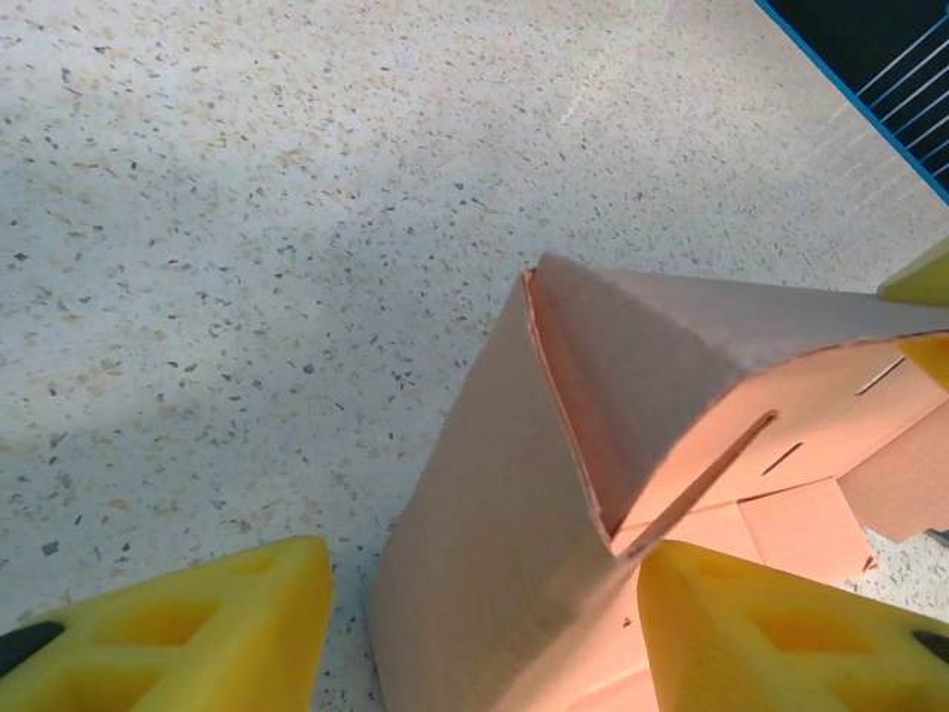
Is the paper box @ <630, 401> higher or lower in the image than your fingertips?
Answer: higher
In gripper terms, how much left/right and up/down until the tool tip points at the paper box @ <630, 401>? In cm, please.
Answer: 1.7 right, 3.7 up
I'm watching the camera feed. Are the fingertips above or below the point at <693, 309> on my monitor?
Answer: below
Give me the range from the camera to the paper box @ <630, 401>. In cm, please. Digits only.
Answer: 6.8
